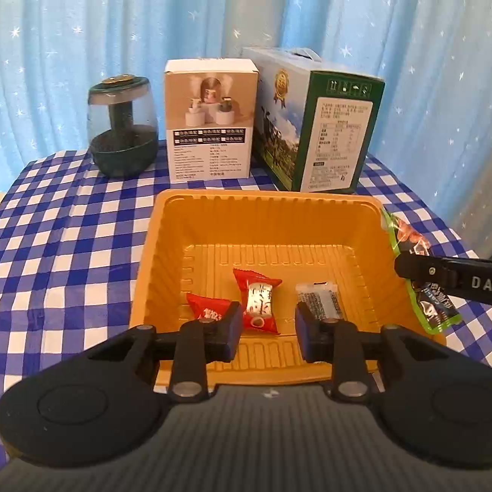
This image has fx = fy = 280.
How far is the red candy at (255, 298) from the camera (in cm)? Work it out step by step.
True size: about 5.5 cm
Edges: (254, 329), (257, 273)
Size in the image = sqrt((257 - 254)^2 + (329 - 273)^2) = 56 px
Distance from the camera = focal length * true size / size in the image = 280 * 5.5 / 56 = 27.5 cm
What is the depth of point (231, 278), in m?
0.311
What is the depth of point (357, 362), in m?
0.072
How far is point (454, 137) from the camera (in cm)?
68.4
